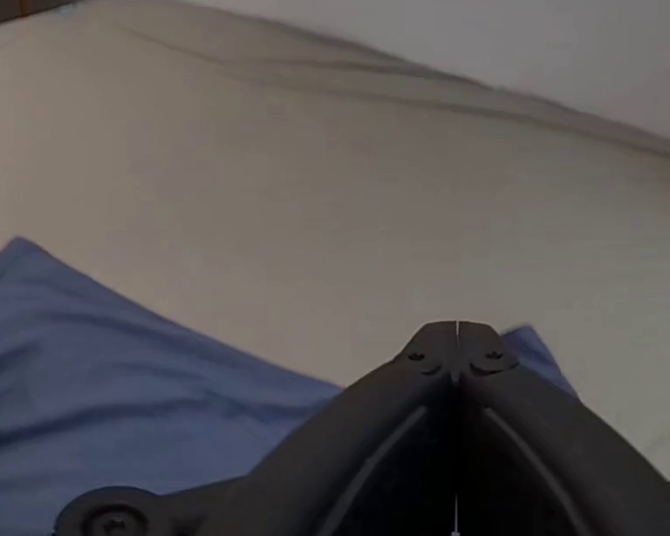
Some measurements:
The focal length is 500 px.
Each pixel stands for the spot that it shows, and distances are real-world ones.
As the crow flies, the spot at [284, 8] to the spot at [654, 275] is 1.169 metres.
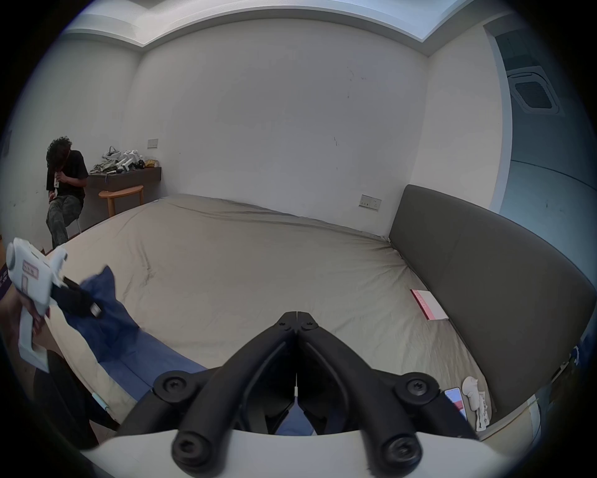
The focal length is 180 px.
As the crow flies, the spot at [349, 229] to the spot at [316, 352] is 1.397 metres.
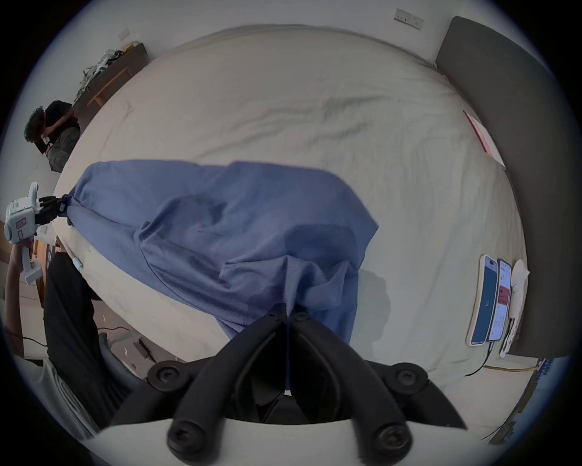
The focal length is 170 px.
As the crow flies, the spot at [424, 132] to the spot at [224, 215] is 0.382 metres.
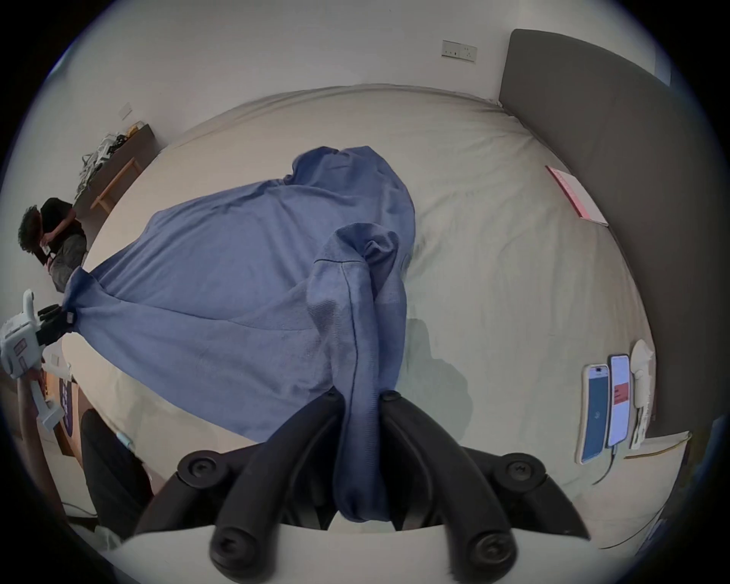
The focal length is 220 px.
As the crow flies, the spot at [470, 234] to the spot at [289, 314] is 0.278 metres.
